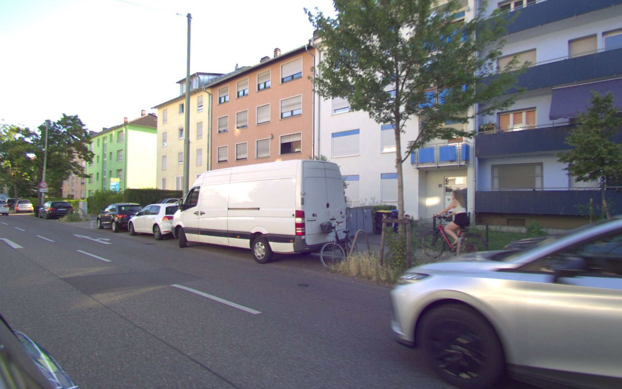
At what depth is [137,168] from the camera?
155 ft

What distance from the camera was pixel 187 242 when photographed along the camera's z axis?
11194 millimetres

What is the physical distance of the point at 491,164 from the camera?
56.0ft

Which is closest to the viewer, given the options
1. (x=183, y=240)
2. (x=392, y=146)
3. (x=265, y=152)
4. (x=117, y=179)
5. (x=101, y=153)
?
(x=183, y=240)

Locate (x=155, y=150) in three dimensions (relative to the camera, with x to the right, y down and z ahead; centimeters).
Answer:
(-2300, -634, 4897)

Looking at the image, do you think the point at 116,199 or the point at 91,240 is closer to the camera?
the point at 91,240

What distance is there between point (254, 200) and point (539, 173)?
1406 centimetres

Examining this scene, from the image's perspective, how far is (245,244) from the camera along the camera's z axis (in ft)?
29.7

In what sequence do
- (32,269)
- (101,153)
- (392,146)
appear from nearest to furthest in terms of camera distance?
(32,269)
(392,146)
(101,153)

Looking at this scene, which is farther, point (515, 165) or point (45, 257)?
point (515, 165)

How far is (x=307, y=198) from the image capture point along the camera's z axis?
7.90m

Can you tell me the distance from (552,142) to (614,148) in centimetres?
525

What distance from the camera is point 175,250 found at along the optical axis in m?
11.5

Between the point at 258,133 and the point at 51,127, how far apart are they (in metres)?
21.4

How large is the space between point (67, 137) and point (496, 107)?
37768mm

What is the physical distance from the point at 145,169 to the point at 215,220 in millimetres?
43569

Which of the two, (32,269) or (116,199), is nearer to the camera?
(32,269)

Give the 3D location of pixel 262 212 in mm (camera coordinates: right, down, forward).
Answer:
(-1266, 456, 8627)

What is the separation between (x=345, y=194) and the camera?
29.7ft

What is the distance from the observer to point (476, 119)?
250 inches

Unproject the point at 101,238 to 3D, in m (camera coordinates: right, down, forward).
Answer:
(-9.43, 1.93, 14.94)

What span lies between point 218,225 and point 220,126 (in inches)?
935

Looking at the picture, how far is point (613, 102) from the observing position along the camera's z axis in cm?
1013
